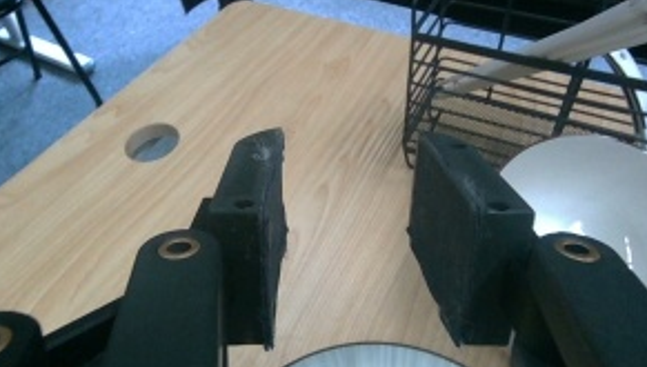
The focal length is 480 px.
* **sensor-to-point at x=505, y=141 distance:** 40.1 cm
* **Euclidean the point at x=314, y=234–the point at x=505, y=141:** 17.7 cm
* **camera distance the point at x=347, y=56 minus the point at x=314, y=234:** 14.1 cm
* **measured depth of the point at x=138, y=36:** 168.2 cm
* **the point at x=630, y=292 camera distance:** 6.3 cm
